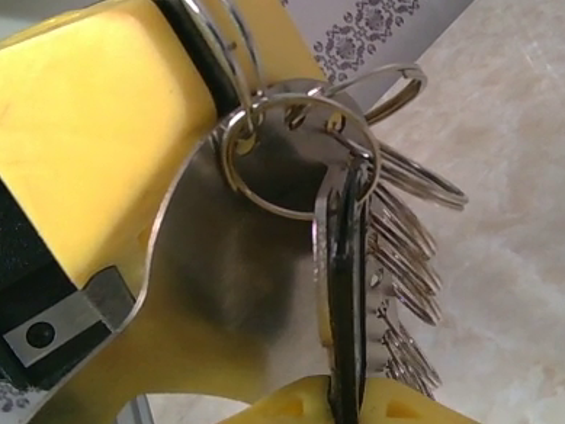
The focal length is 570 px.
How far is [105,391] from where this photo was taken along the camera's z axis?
0.082 metres

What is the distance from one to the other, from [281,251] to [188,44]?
35 mm

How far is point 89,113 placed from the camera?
7.1cm

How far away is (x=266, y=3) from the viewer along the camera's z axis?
0.084 m

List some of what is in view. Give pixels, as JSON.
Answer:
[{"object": "dark flat key", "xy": [344, 279]}, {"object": "keyring", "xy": [189, 0]}]

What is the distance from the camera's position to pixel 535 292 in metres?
0.389

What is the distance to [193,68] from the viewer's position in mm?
66

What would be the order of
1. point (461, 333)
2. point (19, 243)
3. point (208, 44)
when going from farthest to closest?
point (461, 333), point (19, 243), point (208, 44)

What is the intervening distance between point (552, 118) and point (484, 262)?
6.43 inches

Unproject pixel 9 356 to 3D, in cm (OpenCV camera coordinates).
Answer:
(-6.1, 3.2, 13.6)

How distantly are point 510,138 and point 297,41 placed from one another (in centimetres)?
48.6

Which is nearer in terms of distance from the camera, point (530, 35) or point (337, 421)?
point (337, 421)

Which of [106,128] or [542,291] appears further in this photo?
[542,291]

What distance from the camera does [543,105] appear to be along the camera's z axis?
51.9cm

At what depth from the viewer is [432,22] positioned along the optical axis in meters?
0.821

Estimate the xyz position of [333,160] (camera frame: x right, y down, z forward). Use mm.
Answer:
(8, -8, 86)

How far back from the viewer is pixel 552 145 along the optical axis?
1.553 ft
